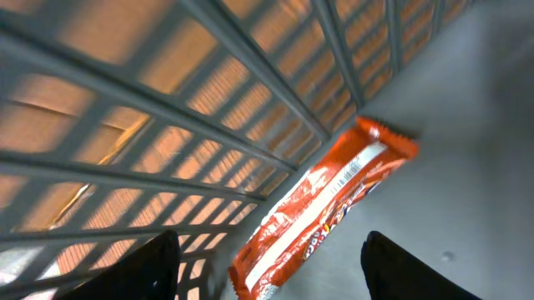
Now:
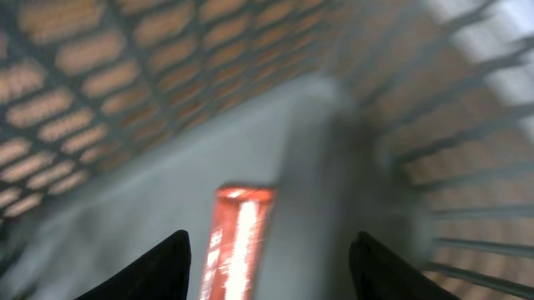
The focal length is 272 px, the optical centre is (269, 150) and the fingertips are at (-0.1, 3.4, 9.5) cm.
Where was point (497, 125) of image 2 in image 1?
out of view
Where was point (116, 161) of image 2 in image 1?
[275, 183]
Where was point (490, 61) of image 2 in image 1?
out of view
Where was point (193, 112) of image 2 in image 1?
[338, 110]
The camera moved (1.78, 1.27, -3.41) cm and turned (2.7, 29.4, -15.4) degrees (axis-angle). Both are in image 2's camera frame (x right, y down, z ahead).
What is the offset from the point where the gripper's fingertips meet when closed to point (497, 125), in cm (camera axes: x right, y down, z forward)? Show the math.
Same point in image 1: out of view, so can't triangulate
Depth by eye ~ 19.0 cm
Right of the camera ~ 16.2 cm
Down from the camera ~ -1.8 cm
Offset = (right, down, depth) - fingertips = (16.2, -1.8, 19.0) - (-0.1, 3.4, 9.5) = (16.3, -5.2, 9.5) cm
Between the fingers? no
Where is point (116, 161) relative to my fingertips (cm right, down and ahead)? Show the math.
Same point in image 1: (275, 183)
Lens distortion: small
Without the rotation = (275, 183) rotated by (-2.7, -29.4, 15.4) degrees = (112, 181)
Shift in y = 181 - 161 = 20 px
Pixels from centre = 181 - 150 = 31 px
Depth = (focal length * move down - pixels from centre * move ahead) / shift = (272 * 1.27 - 31 * (-3.41)) / 20 = (345.44 - (-105.71)) / 20 = 451.15 / 20 = 22.6 cm
Right of the camera = (x - centre x) * depth / focal length = (116 - 269) * 22.6 / 272 = -12.7 cm
Down from the camera = (y - centre y) * depth / focal length = (161 - 150) * 22.6 / 272 = 0.9 cm
Offset = (right, down, depth) - fingertips = (-12.7, 0.9, 22.6) - (-0.1, 3.4, 9.5) = (-12.6, -2.5, 13.1) cm
Between the fingers? no
